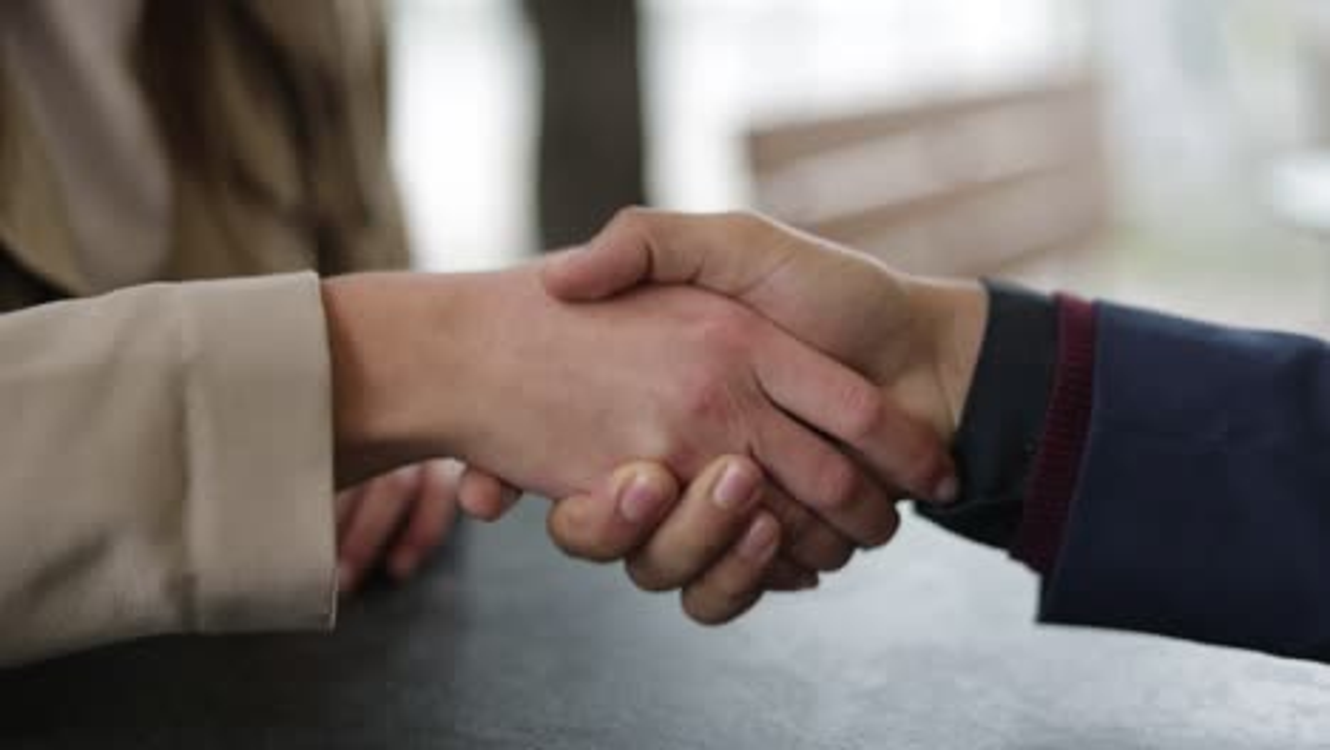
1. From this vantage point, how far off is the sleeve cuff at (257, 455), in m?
Approx. 0.876 m.
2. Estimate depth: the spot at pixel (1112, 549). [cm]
Approx. 95.9 cm.
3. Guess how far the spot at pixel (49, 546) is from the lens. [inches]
Approx. 33.3 in.
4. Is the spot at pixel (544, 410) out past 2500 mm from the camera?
No.
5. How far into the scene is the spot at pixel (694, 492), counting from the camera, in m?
Approx. 1.006 m.
